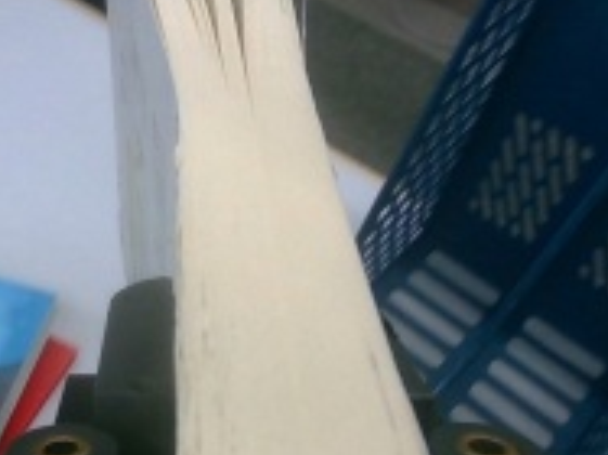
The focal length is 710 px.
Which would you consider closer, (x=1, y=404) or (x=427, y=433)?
(x=427, y=433)

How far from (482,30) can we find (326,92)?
131.8 cm

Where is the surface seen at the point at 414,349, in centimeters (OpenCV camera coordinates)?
(7.4, 8.5, 50.4)

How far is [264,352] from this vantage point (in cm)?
7.9

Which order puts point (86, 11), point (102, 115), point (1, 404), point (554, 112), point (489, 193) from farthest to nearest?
point (86, 11), point (102, 115), point (489, 193), point (554, 112), point (1, 404)

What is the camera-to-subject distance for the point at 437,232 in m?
0.554

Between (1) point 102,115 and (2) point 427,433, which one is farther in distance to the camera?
(1) point 102,115

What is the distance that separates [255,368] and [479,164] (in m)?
0.442

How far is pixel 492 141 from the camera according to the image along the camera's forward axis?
48.3 centimetres

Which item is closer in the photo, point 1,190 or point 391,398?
point 391,398

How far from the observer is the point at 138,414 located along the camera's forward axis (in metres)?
0.076

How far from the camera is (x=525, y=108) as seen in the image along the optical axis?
1.500 feet

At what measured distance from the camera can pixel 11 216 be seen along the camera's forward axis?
1.697ft

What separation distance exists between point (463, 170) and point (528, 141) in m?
0.052

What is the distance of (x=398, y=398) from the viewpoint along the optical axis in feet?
0.254

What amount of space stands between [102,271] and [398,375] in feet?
1.471

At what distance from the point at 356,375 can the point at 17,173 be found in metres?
0.525

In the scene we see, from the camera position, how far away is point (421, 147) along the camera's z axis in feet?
1.293

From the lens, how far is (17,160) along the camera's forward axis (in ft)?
1.812

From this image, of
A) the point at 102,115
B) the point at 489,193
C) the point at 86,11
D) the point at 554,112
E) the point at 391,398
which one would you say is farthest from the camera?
the point at 86,11

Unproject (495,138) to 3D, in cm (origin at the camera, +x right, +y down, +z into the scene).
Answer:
(11.7, -5.5, 48.0)

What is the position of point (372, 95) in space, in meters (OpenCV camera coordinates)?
(0.145, -0.293, 1.679)

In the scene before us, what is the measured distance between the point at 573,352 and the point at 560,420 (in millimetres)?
57
